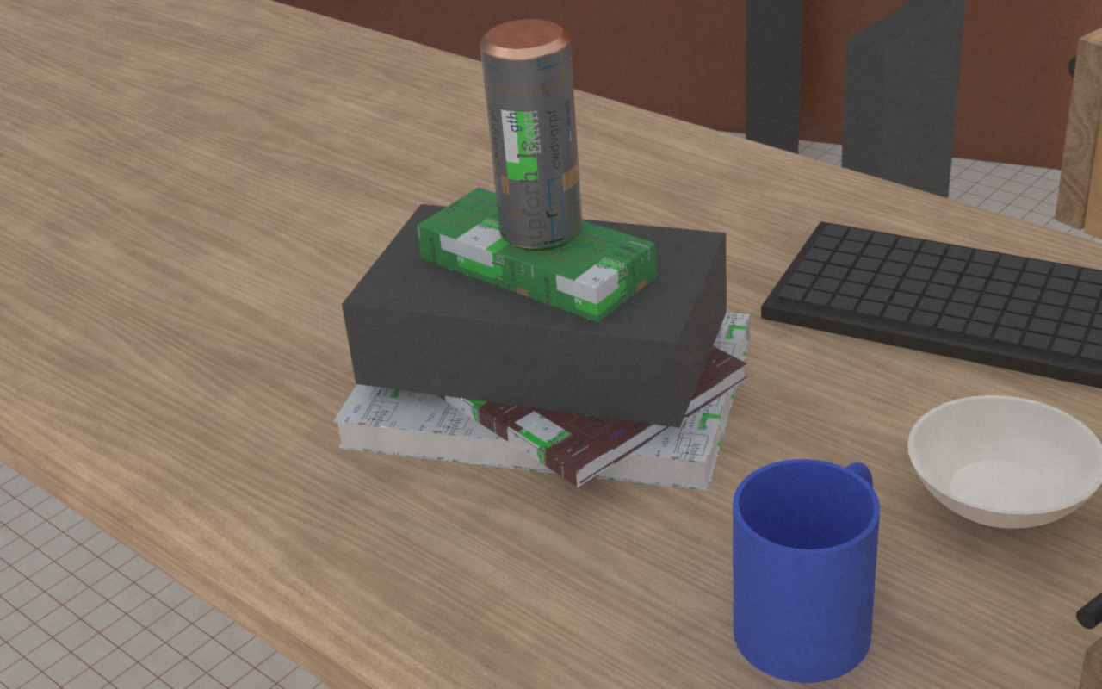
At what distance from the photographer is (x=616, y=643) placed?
0.804 meters

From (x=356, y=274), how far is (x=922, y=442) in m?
0.475

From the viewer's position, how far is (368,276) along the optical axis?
0.956 meters

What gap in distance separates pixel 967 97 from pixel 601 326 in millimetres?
2306

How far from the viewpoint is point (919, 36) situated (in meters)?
2.230

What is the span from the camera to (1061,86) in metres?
2.899

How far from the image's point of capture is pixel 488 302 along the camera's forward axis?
919 millimetres

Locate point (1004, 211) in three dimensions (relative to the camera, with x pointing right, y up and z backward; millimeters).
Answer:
(886, 260, -2871)

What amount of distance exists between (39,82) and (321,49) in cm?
29.3

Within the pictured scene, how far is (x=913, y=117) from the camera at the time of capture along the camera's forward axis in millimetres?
2306

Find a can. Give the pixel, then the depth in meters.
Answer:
(533, 133), 0.867 meters

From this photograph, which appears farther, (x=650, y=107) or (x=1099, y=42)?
(x=650, y=107)

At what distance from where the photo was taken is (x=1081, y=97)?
1.780 feet

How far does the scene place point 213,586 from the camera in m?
0.876

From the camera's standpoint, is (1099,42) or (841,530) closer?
(1099,42)

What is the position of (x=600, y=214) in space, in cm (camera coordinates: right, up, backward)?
(4.1, 10.6, -120.5)

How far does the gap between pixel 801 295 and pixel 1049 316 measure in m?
0.168

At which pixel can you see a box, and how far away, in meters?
[537, 341], 0.899 meters

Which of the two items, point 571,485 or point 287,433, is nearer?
point 571,485
